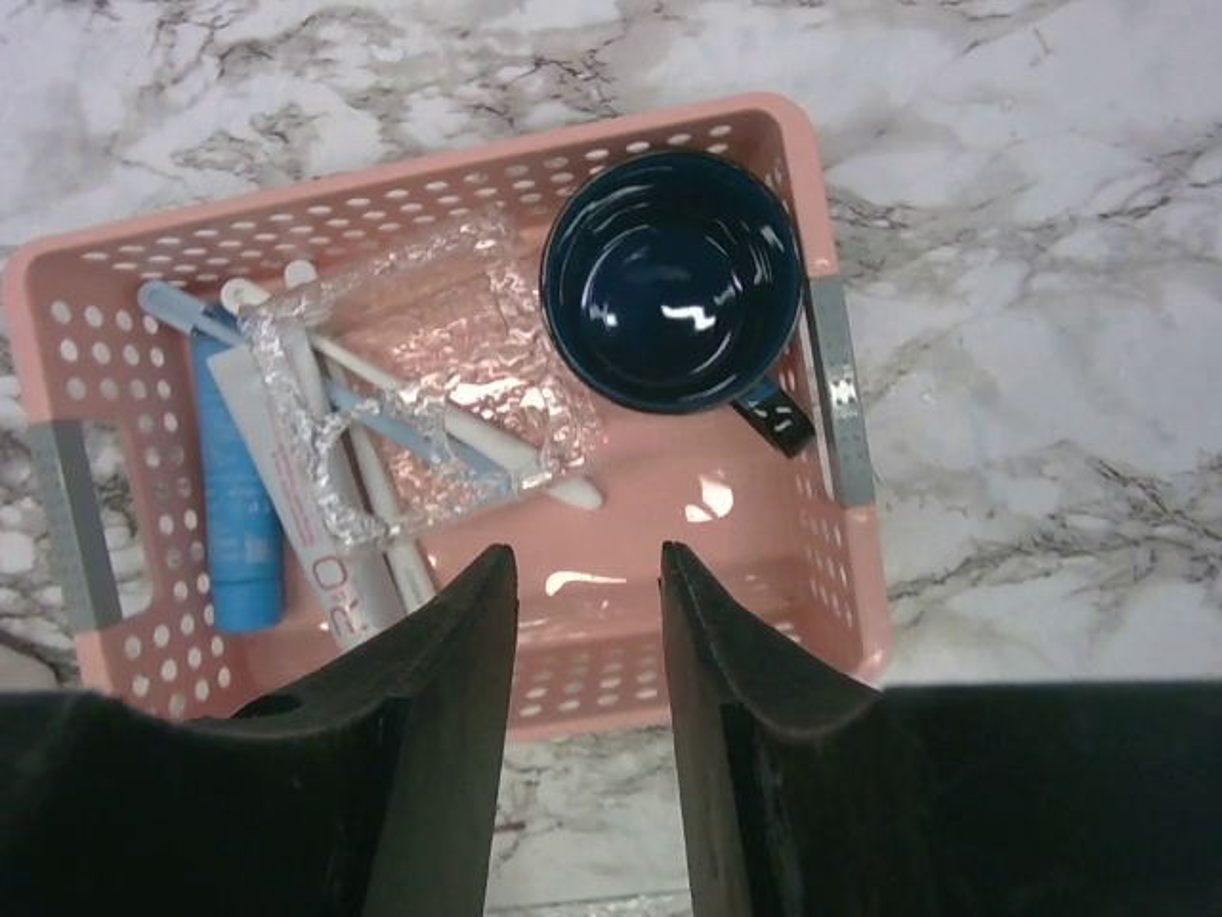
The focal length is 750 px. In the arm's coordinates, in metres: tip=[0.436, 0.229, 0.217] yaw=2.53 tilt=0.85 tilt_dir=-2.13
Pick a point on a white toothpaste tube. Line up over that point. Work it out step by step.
White toothpaste tube: pixel (308, 526)
Spot straight below the gripper: (634, 498)
Error right in the image ≈ -0.138 m
Error up in the image ≈ -0.007 m
Image right, in the arm's axes = (cos(yaw), sin(yaw)) = (cos(2.53), sin(2.53)) = (-0.819, 0.574)
Image up, in the arm's axes = (-sin(yaw), cos(yaw)) = (-0.574, -0.819)
Move = error right · image right + error up · image up = -0.138 · (-0.819, 0.574) + (-0.007) · (-0.574, -0.819) = (0.117, -0.073) m
Goal = tip + move = (0.436, 0.229) + (0.117, -0.073) = (0.553, 0.156) m
Distance to move = √(0.117² + (-0.073)²) = 0.138 m
Lined up before the move (within 0.02 m)? 0.138 ≥ 0.02, so no
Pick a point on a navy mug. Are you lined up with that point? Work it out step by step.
Navy mug: pixel (669, 268)
Spot straight below the gripper: (634, 498)
Error right in the image ≈ 0.017 m
Error up in the image ≈ 0.090 m
Image right, in the arm's axes = (cos(yaw), sin(yaw)) = (cos(2.53), sin(2.53)) = (-0.819, 0.574)
Image up, in the arm's axes = (-sin(yaw), cos(yaw)) = (-0.574, -0.819)
Move = error right · image right + error up · image up = 0.017 · (-0.819, 0.574) + 0.090 · (-0.574, -0.819) = (-0.066, -0.064) m
Goal = tip + move = (0.436, 0.229) + (-0.066, -0.064) = (0.370, 0.165) m
Distance to move = √((-0.066)² + (-0.064)²) = 0.092 m
Lined up (within 0.02 m)? 0.092 ≥ 0.02, so no
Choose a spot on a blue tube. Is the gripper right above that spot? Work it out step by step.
Blue tube: pixel (239, 526)
Spot straight below the gripper: (634, 498)
Error right in the image ≈ -0.173 m
Error up in the image ≈ -0.008 m
Image right, in the arm's axes = (cos(yaw), sin(yaw)) = (cos(2.53), sin(2.53)) = (-0.819, 0.574)
Image up, in the arm's axes = (-sin(yaw), cos(yaw)) = (-0.574, -0.819)
Move = error right · image right + error up · image up = -0.173 · (-0.819, 0.574) + (-0.008) · (-0.574, -0.819) = (0.146, -0.093) m
Goal = tip + move = (0.436, 0.229) + (0.146, -0.093) = (0.582, 0.136) m
Distance to move = √(0.146² + (-0.093)²) = 0.173 m
Lined up (within 0.02 m)? 0.173 ≥ 0.02, so no
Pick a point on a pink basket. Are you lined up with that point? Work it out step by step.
Pink basket: pixel (608, 639)
Spot straight below the gripper: (634, 498)
Error right in the image ≈ -0.013 m
Error up in the image ≈ -0.064 m
Image right, in the arm's axes = (cos(yaw), sin(yaw)) = (cos(2.53), sin(2.53)) = (-0.819, 0.574)
Image up, in the arm's axes = (-sin(yaw), cos(yaw)) = (-0.574, -0.819)
Move = error right · image right + error up · image up = -0.013 · (-0.819, 0.574) + (-0.064) · (-0.574, -0.819) = (0.047, 0.045) m
Goal = tip + move = (0.436, 0.229) + (0.047, 0.045) = (0.483, 0.274) m
Distance to move = √(0.047² + 0.045²) = 0.065 m
Lined up (within 0.02 m)? 0.065 ≥ 0.02, so no
